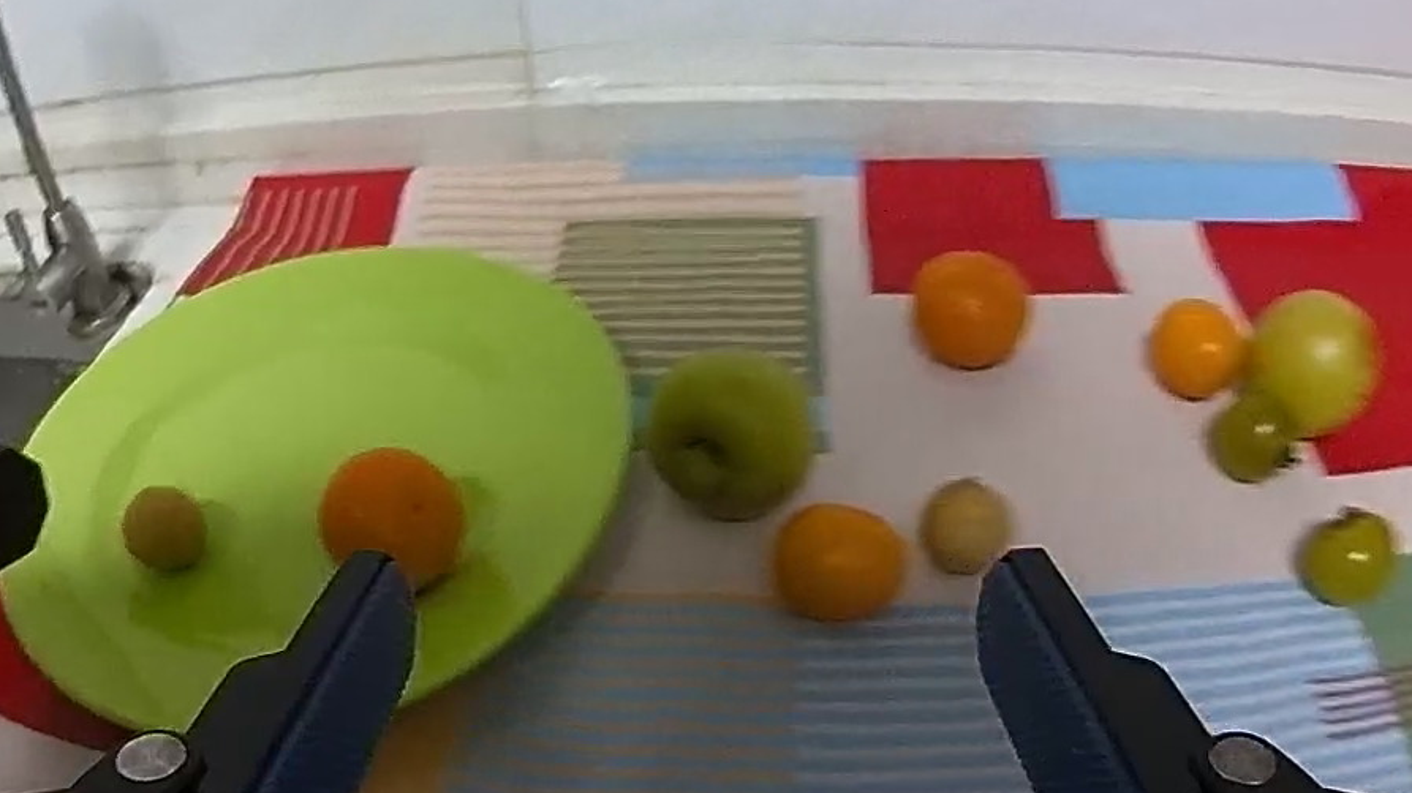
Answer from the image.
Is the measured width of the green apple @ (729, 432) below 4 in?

Yes.

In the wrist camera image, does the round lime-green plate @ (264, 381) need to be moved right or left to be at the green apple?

Right.

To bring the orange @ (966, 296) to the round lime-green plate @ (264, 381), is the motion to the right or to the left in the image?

Left.

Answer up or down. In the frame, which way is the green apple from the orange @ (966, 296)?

Down.

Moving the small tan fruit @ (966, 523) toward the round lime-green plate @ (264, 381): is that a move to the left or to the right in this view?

Left.

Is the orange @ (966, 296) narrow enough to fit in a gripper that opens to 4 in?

Yes.

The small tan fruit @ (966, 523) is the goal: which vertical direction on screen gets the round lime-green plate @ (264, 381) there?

Down.

